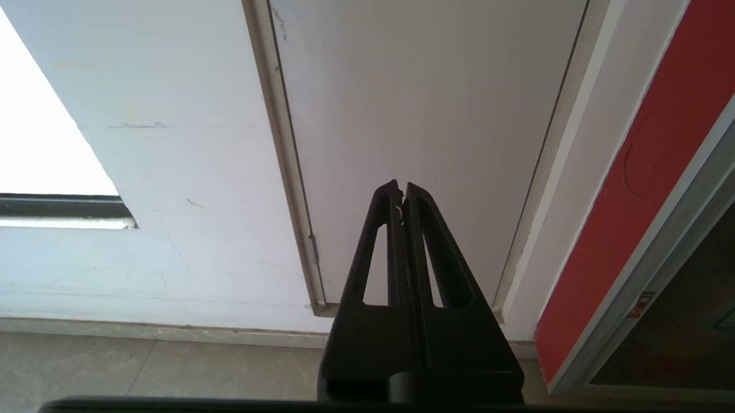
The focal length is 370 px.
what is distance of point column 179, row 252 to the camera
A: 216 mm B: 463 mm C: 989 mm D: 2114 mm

C

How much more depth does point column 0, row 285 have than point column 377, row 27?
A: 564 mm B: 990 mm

A

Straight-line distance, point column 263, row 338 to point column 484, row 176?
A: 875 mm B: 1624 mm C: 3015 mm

A

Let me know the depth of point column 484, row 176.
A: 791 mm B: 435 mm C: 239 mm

A

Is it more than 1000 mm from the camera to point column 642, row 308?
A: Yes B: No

B

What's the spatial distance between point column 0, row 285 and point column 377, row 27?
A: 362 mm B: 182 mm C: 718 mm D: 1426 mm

D

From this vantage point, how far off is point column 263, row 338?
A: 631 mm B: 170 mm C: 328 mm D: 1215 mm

D

